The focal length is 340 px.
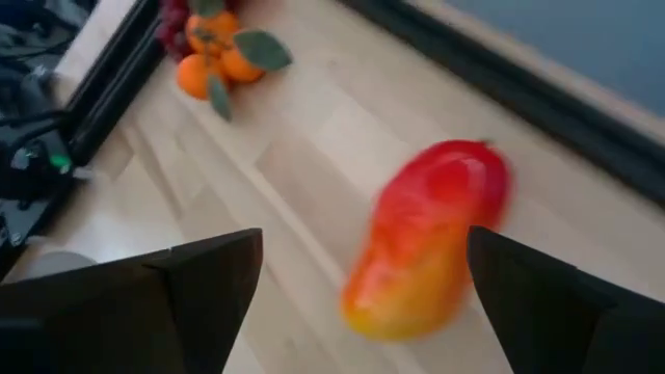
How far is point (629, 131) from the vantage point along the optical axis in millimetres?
157

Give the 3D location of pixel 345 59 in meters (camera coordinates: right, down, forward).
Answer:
(0.013, -0.096, 0.258)

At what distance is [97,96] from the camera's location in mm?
395

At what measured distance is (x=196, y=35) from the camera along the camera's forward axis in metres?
0.279

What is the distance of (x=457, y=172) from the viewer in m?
0.164

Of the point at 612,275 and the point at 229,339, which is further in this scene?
the point at 612,275

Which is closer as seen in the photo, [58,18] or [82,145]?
[82,145]

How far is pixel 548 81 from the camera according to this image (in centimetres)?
17.9

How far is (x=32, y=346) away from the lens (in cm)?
3.7

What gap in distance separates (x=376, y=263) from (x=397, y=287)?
0.016 m

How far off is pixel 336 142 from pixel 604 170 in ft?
0.518

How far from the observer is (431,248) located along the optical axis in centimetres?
16.1

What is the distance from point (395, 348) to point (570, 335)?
0.152 m

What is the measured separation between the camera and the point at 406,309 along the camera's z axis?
16.5 centimetres

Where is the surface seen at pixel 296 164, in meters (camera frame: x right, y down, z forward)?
(-0.024, -0.016, 0.262)

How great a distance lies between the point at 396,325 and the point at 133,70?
1.218ft

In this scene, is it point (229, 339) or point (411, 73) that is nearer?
point (229, 339)
